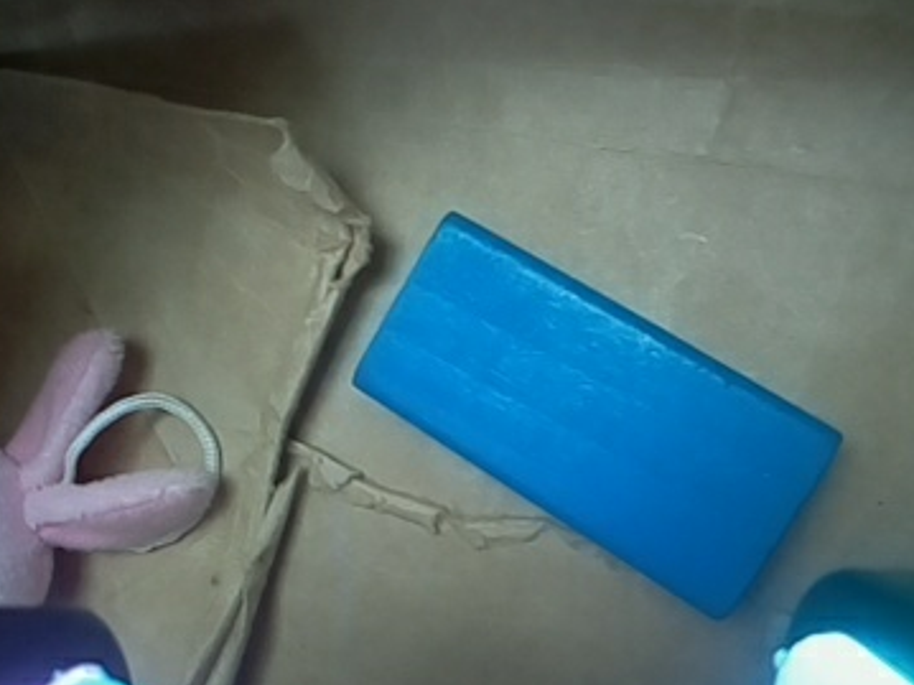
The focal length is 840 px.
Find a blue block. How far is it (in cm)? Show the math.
Pixel: (599, 408)
Endpoints: (394, 297), (787, 533)
Size in pixels = √((787 − 394)² + (533 − 297)²) = 458 px
True size ≈ 6.3 cm
Depth = focal length × true size / size in pixels = 840 × 6.3 / 458 = 11.6 cm
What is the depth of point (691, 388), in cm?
11.3
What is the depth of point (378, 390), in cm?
12.5
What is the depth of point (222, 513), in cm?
14.5
